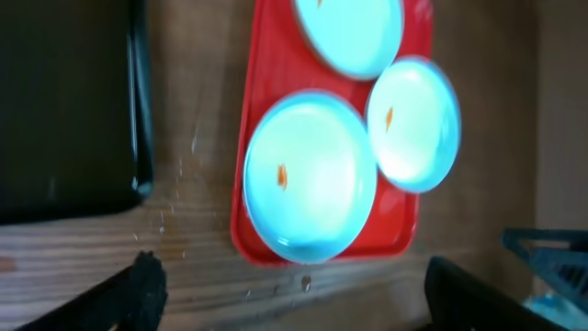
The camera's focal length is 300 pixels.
> The spot at pixel (x=107, y=163) closer than 9 centimetres to the lens?
(1) Yes (2) No
2
> Estimate the distance that separates the spot at pixel (x=181, y=87) and the spot at pixel (x=107, y=163).
(1) 8.8 centimetres (2) 14.3 centimetres
1
> Can you tell if the spot at pixel (x=332, y=14) is more than 20 centimetres away from the camera?
(1) No (2) Yes
2
> Judge whether the spot at pixel (x=19, y=268) lies more than 30 centimetres away from the camera.
(1) No (2) Yes
1
> What distance separates the spot at pixel (x=253, y=162) from the camera?
(1) 11.3 centimetres (2) 30.2 centimetres (3) 18.4 centimetres
2
> What's the distance to the spot at pixel (x=287, y=46) from the camera position?
(1) 32.6 centimetres (2) 62.3 centimetres (3) 17.1 centimetres
1
> The spot at pixel (x=541, y=204) to the spot at pixel (x=287, y=46), how far?
(1) 56.3 centimetres (2) 39.8 centimetres (3) 79.6 centimetres (4) 112.6 centimetres
3
